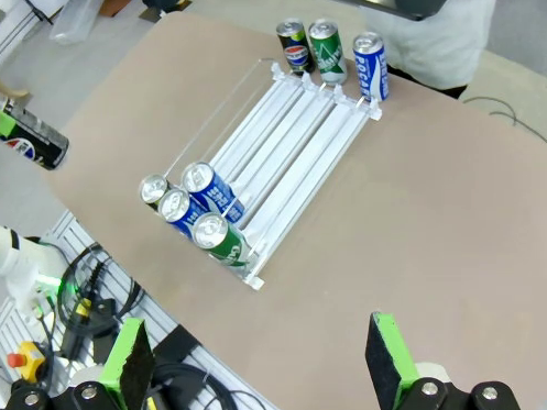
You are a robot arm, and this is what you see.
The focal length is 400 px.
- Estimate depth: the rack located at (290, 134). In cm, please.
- About 72.6 cm.
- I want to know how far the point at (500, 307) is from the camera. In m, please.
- About 0.507 m.
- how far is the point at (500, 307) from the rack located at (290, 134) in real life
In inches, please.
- About 18.3 in.
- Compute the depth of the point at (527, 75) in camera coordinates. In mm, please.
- About 1610 mm.
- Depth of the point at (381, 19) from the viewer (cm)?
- About 79.0 cm.
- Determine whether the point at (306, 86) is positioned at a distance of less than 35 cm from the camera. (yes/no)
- No.
